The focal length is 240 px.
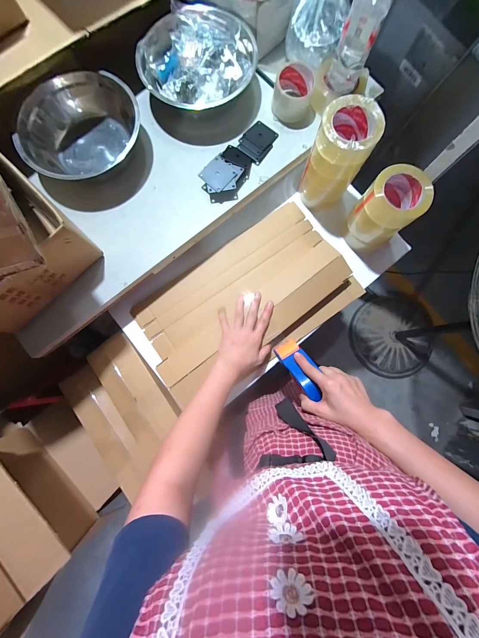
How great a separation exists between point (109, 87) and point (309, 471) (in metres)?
0.744

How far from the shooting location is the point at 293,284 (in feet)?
1.881

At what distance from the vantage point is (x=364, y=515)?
0.645 ft

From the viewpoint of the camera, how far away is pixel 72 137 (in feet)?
1.774

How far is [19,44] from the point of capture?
16.97 inches

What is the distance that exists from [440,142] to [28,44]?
925 mm

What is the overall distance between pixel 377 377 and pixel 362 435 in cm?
104.4

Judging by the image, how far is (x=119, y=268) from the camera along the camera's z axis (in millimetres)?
519

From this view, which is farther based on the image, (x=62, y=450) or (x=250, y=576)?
(x=62, y=450)

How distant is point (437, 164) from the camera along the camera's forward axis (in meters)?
0.562

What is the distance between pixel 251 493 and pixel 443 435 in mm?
1491

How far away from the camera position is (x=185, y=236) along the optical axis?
1.776 feet

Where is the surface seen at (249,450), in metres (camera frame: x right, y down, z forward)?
(0.016, 0.211, 0.386)

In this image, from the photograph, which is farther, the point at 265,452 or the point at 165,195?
the point at 165,195

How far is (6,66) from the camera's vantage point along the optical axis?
1.392 ft

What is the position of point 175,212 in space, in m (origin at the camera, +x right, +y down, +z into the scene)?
(-0.144, -0.239, 0.541)

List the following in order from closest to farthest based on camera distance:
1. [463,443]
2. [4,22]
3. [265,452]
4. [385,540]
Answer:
1. [385,540]
2. [265,452]
3. [4,22]
4. [463,443]

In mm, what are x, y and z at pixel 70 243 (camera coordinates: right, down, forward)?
(-301, -135, 428)

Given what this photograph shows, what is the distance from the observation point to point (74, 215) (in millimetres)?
525

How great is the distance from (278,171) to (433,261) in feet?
4.272

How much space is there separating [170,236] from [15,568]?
0.651 metres

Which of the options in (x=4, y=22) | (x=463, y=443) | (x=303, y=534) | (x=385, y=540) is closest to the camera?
(x=385, y=540)
